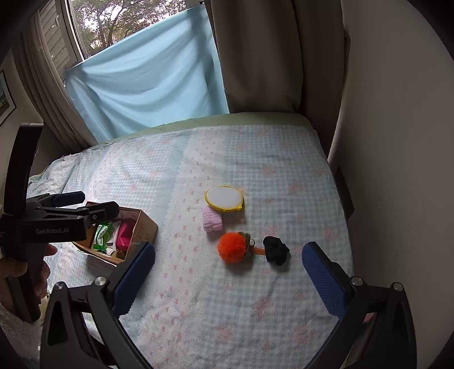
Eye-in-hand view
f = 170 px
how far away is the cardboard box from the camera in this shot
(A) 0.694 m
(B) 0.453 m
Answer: B
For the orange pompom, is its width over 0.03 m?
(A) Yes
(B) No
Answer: A
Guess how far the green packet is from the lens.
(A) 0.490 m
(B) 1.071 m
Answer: A
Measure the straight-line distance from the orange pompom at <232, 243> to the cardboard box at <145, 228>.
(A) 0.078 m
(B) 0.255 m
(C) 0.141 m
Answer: B
